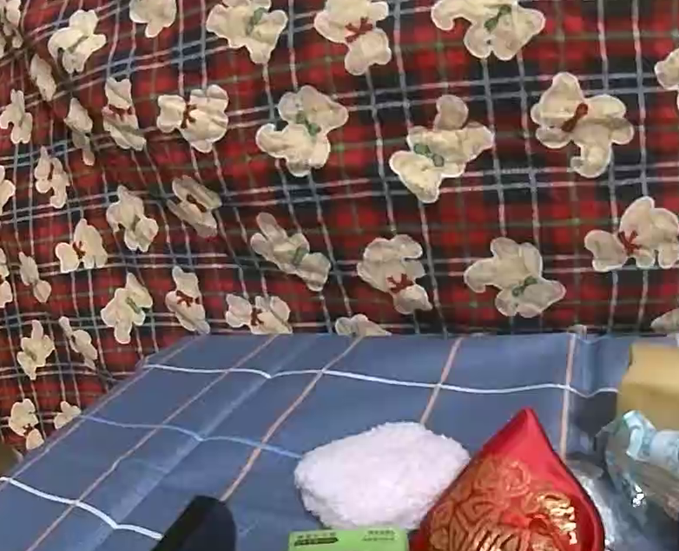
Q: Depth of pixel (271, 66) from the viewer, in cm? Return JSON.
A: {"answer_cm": 40.4}
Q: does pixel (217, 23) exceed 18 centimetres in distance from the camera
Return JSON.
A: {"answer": true}
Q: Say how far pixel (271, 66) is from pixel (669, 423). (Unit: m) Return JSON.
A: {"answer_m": 0.377}
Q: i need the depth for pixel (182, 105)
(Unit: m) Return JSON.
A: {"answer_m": 0.440}
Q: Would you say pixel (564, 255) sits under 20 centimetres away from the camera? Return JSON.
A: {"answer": false}
